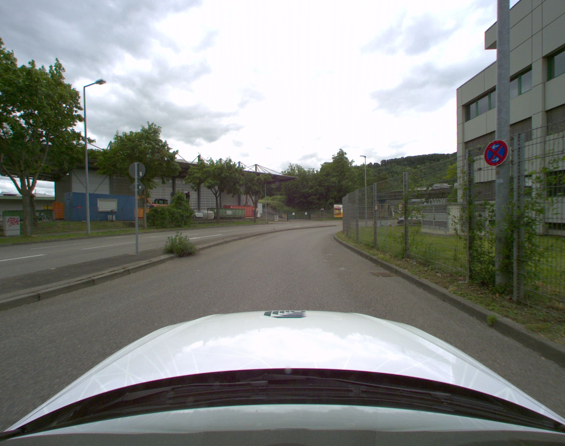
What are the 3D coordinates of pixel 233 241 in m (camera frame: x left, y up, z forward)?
(2.74, -1.00, 14.41)

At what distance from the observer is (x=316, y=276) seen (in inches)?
253

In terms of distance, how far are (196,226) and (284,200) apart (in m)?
49.8

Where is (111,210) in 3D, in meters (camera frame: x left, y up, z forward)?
(19.23, 1.47, 28.49)

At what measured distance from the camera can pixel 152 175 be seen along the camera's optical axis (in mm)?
24676

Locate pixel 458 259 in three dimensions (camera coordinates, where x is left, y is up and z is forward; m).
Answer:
(-3.53, -0.72, 5.10)

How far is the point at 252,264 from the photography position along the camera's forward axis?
25.6 ft

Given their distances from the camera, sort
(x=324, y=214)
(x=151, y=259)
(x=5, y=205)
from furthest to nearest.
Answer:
(x=5, y=205), (x=324, y=214), (x=151, y=259)

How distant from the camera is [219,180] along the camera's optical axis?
3389 cm

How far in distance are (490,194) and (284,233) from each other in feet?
58.4

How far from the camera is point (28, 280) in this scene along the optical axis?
5.58 meters

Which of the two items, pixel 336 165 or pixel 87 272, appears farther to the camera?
pixel 336 165

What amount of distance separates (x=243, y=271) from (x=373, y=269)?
11.7ft

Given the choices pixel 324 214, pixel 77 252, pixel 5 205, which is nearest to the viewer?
pixel 77 252

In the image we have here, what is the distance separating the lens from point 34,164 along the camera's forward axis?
19267 millimetres

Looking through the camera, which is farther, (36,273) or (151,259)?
(151,259)

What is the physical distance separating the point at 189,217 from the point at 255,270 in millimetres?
25282

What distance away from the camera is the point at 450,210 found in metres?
5.28

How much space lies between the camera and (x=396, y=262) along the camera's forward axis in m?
6.97

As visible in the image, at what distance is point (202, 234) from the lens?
19.5 meters

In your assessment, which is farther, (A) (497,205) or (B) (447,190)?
(A) (497,205)

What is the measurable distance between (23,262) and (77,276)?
4751mm

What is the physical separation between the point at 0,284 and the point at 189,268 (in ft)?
12.3
